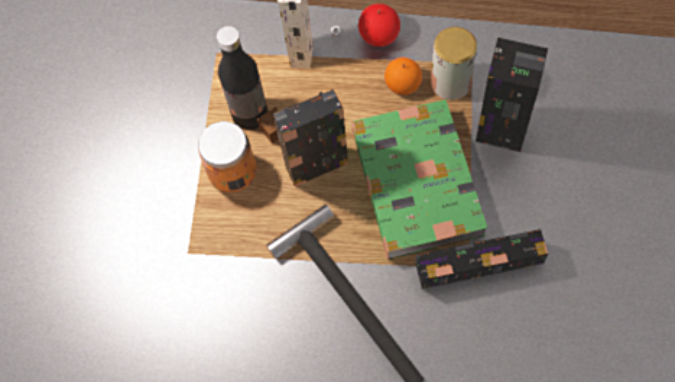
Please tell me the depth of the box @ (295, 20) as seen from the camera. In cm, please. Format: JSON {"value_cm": 142}
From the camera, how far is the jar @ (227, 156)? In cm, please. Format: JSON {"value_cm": 138}
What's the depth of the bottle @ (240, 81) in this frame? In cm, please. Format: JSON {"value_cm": 138}
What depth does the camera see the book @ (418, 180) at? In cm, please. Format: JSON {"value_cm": 142}
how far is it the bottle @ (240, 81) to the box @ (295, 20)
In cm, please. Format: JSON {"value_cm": 13}
